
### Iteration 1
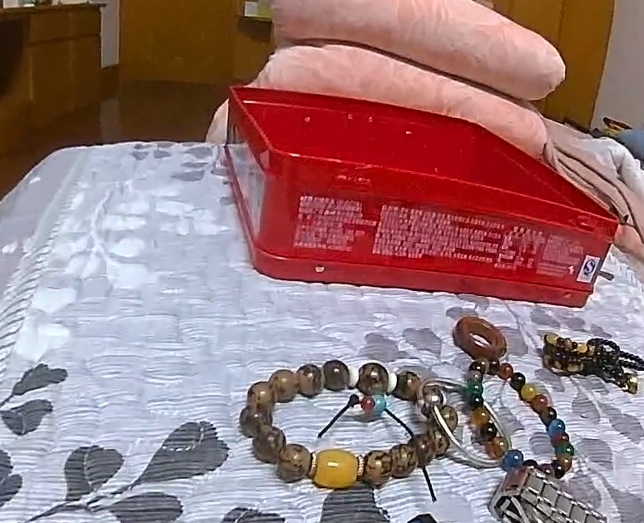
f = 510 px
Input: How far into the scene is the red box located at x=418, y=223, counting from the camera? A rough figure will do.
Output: 11 in
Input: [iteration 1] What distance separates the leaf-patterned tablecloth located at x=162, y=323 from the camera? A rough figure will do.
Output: 9 in
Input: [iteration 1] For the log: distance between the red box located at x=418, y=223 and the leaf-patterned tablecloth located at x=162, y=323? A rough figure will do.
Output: 6 in

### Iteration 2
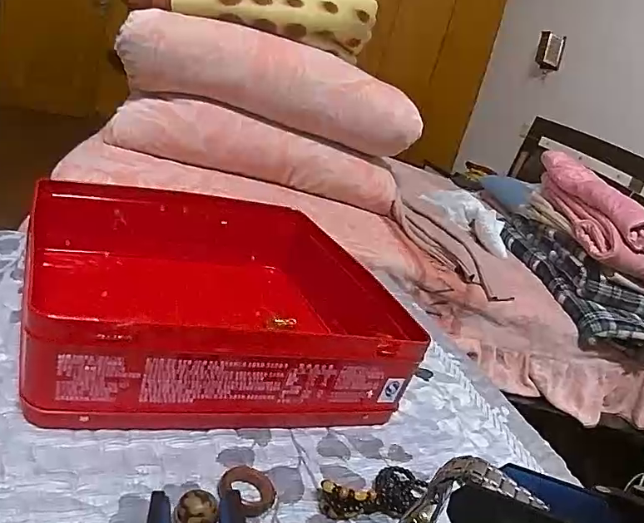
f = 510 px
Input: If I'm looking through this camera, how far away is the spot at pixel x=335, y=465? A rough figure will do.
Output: 11 in
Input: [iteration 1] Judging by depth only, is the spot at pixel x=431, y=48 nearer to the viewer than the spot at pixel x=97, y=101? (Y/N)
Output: Y
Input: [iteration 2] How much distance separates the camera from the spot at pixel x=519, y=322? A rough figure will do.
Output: 41 in
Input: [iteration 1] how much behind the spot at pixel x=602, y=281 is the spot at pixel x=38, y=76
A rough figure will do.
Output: 62 in
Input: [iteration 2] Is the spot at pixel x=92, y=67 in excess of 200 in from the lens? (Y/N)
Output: N
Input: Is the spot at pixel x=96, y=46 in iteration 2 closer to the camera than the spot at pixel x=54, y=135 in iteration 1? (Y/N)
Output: N
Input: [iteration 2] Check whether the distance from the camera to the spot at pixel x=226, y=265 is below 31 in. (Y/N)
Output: Y
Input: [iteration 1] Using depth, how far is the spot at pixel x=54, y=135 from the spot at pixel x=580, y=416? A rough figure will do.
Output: 93 in
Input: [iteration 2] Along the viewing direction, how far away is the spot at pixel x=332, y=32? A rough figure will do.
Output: 41 in
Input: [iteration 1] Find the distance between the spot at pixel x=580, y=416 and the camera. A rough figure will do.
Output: 9 in
